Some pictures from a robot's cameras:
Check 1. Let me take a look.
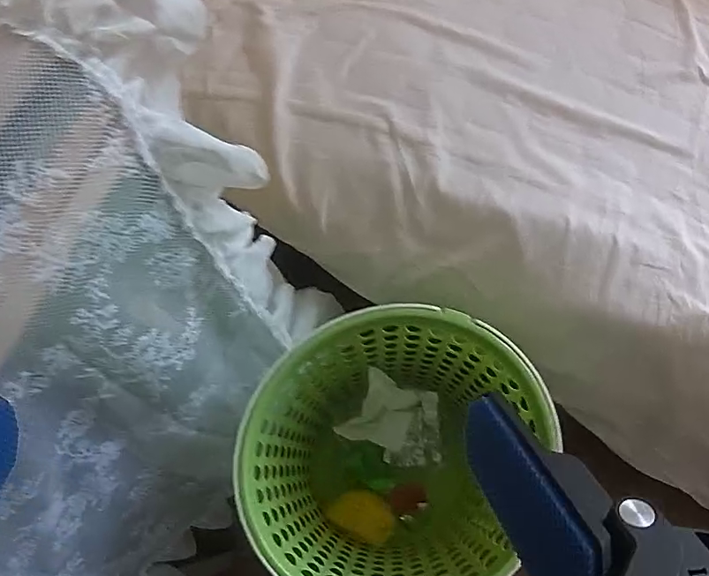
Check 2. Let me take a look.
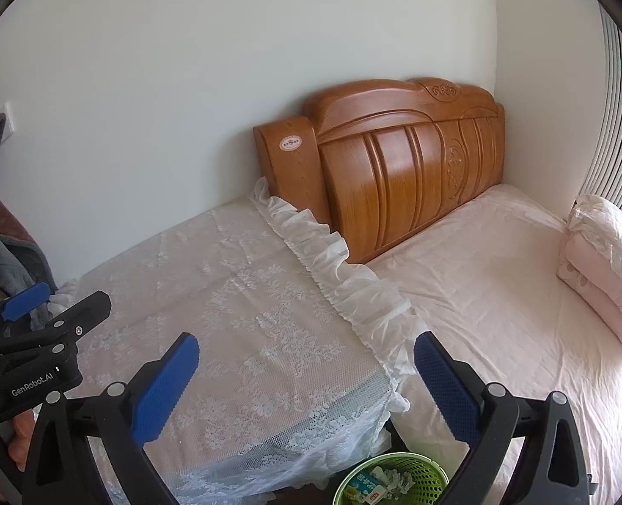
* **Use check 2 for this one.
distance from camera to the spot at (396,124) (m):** 0.73
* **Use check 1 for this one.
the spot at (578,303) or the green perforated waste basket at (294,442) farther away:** green perforated waste basket at (294,442)
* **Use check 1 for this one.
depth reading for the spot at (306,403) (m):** 0.55
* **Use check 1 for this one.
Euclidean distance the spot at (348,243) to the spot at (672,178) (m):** 0.36
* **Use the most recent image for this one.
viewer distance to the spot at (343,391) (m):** 0.31
